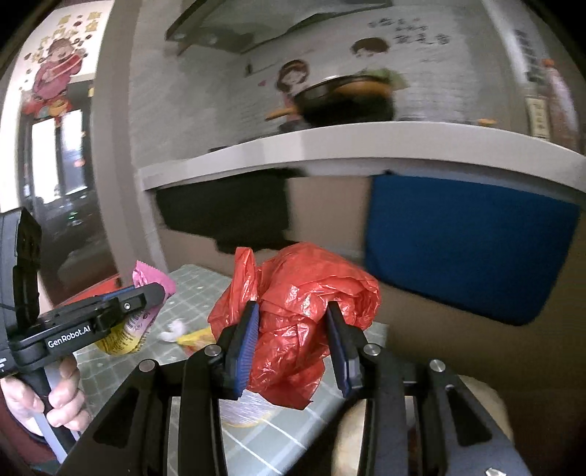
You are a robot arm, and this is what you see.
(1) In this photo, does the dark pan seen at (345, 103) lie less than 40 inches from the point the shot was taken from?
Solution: Yep
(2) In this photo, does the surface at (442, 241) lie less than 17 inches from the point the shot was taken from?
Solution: Yep
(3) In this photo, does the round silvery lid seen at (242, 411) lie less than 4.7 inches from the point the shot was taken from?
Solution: Nope
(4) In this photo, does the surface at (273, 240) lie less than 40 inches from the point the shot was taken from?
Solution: Yep
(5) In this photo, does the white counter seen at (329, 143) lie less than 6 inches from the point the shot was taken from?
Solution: Nope
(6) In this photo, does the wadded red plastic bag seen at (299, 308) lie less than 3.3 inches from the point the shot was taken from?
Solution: Nope
